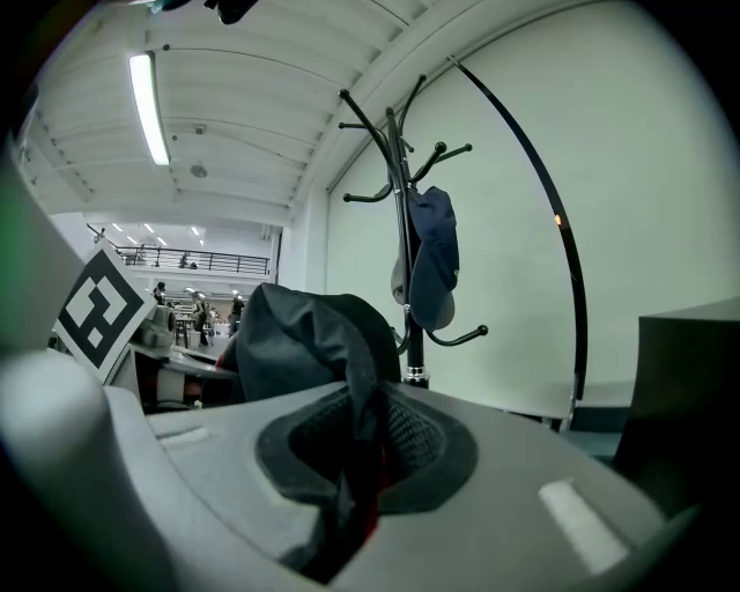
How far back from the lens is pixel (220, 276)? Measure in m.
I'd estimate 6.069 m.
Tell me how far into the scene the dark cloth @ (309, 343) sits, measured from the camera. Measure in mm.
About 110 mm from the camera.
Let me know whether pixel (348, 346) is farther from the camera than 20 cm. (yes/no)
no
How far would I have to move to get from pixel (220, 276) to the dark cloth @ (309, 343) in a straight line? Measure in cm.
878.8 cm
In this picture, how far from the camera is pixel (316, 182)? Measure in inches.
70.6 in or so.
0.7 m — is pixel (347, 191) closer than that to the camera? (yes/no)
no
